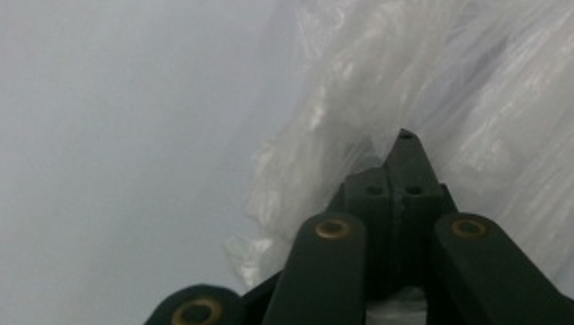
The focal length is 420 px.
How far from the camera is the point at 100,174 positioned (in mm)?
146

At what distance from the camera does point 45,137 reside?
0.15m

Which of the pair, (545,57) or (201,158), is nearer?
(545,57)

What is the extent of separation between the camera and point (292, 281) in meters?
0.06

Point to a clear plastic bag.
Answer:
(499, 67)

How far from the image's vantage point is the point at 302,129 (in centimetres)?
11.6

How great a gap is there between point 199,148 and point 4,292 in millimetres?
78

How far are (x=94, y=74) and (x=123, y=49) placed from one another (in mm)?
14

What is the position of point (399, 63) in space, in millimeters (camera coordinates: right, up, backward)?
(32, 28, -116)

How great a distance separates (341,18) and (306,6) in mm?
12

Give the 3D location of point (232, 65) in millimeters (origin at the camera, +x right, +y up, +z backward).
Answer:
(-17, 32, -139)

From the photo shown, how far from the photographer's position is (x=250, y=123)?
0.436 ft

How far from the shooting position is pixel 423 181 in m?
0.08

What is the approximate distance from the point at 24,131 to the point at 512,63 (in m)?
0.16

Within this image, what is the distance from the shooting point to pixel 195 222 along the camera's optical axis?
0.437ft

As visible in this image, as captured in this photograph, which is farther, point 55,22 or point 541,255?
point 55,22

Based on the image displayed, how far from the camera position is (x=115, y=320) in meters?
0.14
